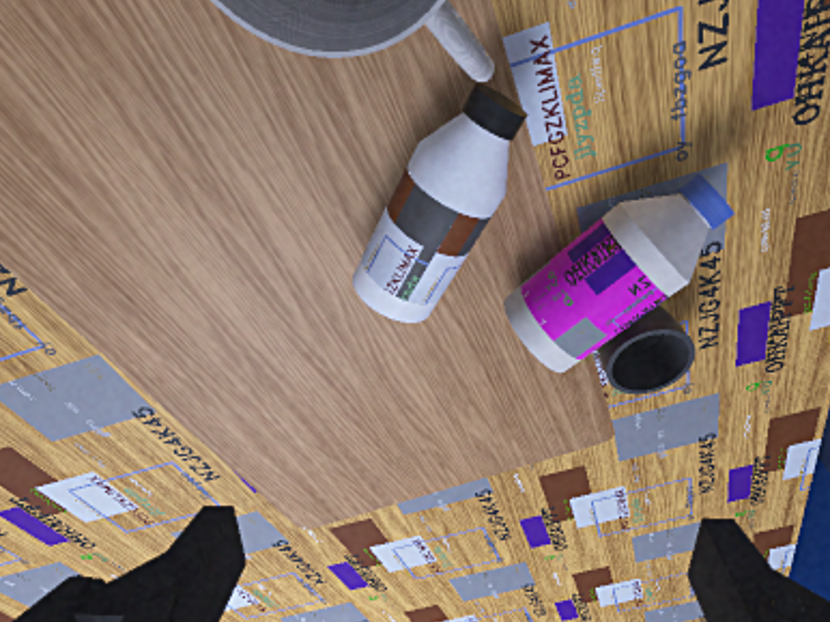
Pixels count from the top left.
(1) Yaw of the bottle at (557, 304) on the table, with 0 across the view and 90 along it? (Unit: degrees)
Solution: 48
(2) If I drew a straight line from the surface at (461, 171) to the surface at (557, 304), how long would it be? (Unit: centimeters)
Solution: 10.1
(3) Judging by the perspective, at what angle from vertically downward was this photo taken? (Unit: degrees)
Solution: 38
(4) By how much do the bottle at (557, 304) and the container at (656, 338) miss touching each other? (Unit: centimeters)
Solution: 1.6
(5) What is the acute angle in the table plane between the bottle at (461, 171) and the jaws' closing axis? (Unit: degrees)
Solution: 61
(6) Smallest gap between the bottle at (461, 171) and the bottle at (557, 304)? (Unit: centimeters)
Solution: 4.1
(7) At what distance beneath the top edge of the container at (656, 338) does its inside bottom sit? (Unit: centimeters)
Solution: 3.4
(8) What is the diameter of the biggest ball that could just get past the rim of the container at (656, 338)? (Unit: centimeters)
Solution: 5.4
